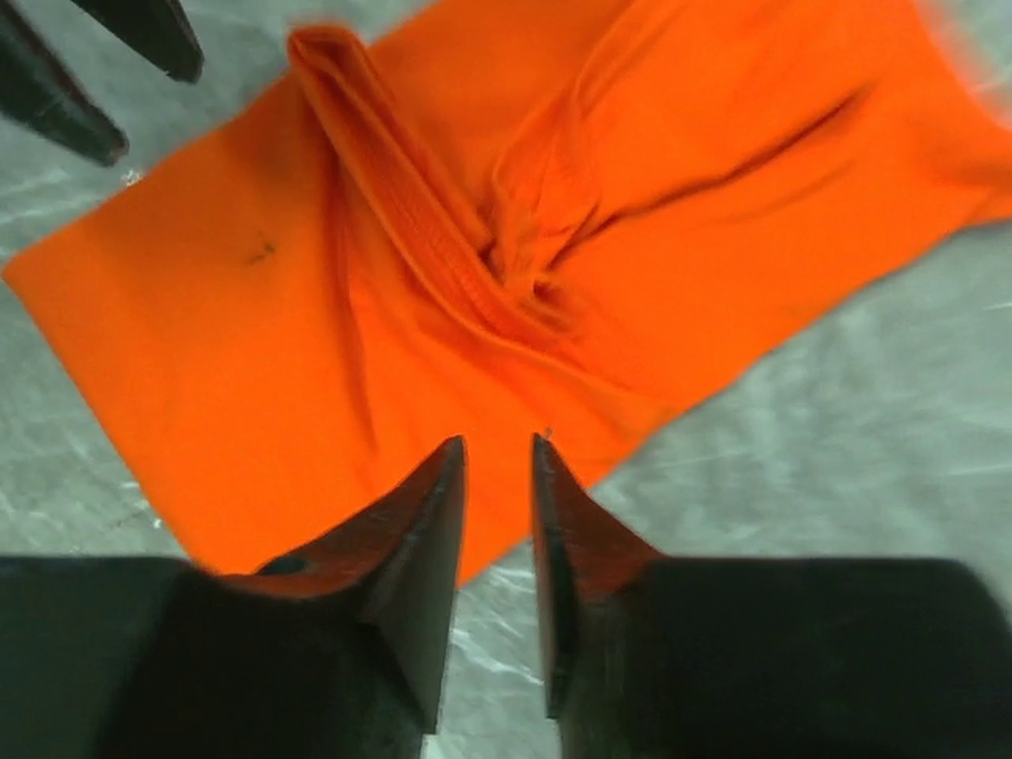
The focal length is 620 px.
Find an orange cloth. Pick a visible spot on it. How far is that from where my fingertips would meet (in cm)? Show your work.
Where the fingertips would meet: at (496, 453), depth ≈ 14.9 cm
Orange cloth: at (508, 220), depth ≈ 24.6 cm
Forward = object depth - fingertip depth = 24.6 - 14.9 = 9.7 cm
Right of the fingertips ≈ 0.1 cm
Down from the fingertips ≈ -8.0 cm
Total distance = √(forward² + right² + down²) = √(9.7² + 0.1² + (-8.0)²) = 12.6 cm
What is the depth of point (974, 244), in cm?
28.3
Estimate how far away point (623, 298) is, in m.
0.27
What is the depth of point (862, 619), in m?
0.03
